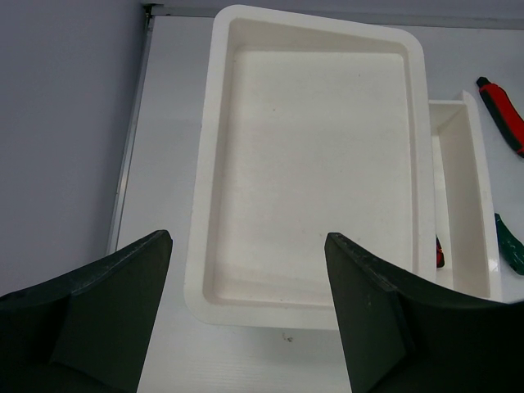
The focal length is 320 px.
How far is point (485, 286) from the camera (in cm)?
35.5
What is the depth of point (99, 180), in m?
0.521
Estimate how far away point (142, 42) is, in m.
0.605
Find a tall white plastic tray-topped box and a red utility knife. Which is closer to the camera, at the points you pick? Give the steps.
Tall white plastic tray-topped box: pixel (315, 147), depth: about 28.5 cm
Red utility knife: pixel (510, 123), depth: about 51.9 cm
Compare the depths: 28.5 < 51.9
Answer: tall white plastic tray-topped box
